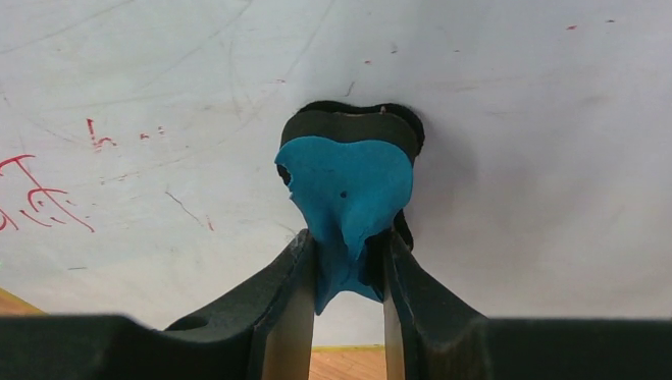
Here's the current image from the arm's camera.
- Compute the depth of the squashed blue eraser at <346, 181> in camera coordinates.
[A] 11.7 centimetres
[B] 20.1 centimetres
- A
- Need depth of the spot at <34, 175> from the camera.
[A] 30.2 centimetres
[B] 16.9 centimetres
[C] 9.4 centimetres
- B
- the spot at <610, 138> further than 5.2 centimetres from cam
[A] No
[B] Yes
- B
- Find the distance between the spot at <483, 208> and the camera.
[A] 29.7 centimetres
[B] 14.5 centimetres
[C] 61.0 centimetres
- B
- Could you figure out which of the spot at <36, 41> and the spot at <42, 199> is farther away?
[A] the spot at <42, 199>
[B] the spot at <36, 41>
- A
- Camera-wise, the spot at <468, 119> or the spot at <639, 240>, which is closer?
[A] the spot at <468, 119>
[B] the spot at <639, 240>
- A
